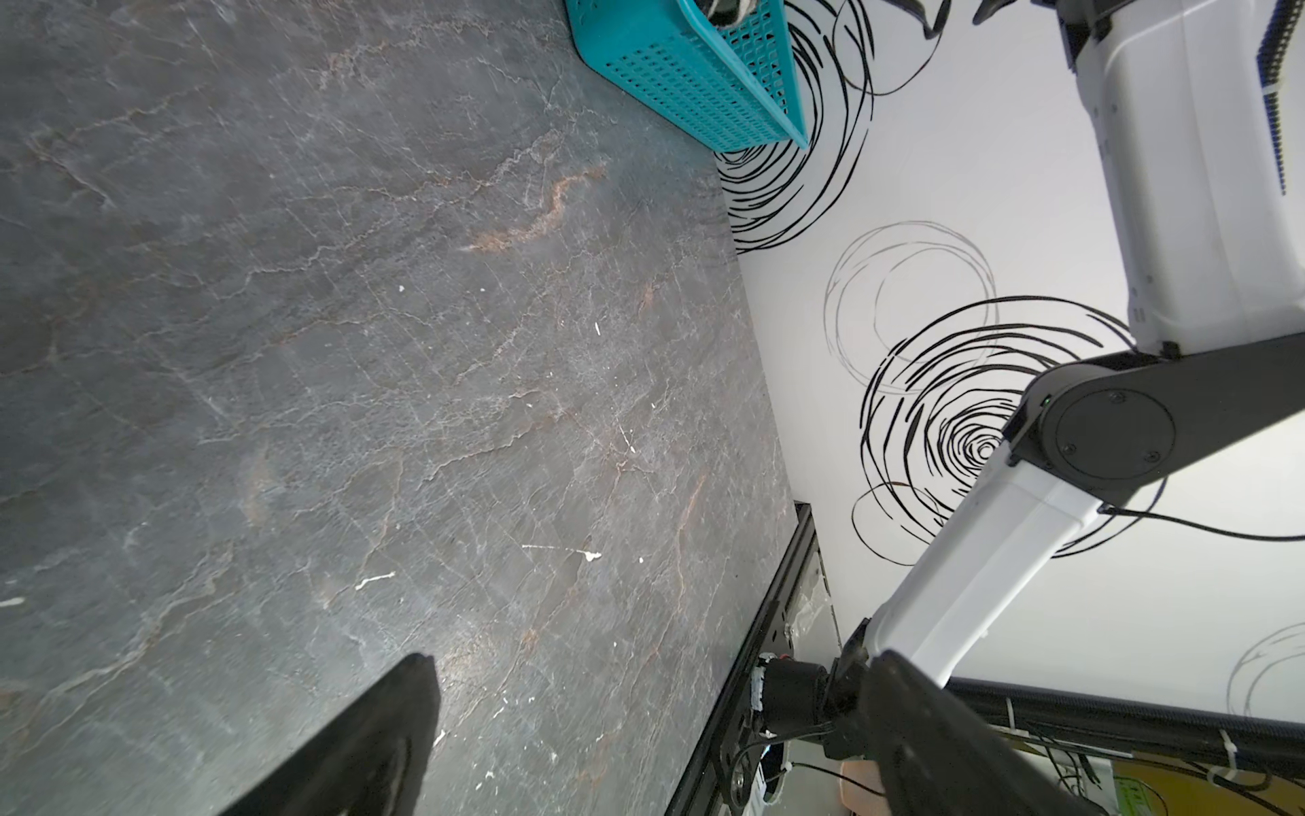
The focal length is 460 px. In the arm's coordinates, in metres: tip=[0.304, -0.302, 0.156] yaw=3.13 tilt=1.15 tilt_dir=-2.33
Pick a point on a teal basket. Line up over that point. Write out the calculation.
Teal basket: at (718, 80)
Where the gripper would land: (325, 614)
Gap right in the image: about 0.198 m
Gap up in the image: about 0.373 m
Image right, in the arm's axes = (cos(yaw), sin(yaw)) = (cos(3.13), sin(3.13)) = (-1.000, 0.012)
Image up, in the arm's axes = (-sin(yaw), cos(yaw)) = (-0.012, -1.000)
Move = gap right * image right + gap up * image up = 0.198 * (-1.000, 0.012) + 0.373 * (-0.012, -1.000) = (-0.202, -0.371) m
New position = tip + move = (0.304, -0.302) + (-0.202, -0.371) = (0.102, -0.673) m
Length of the move = sqrt((-0.202)^2 + (-0.371)^2) = 0.422 m
Lined up before the move (within 0.02 m)? 0.422 >= 0.02, so no
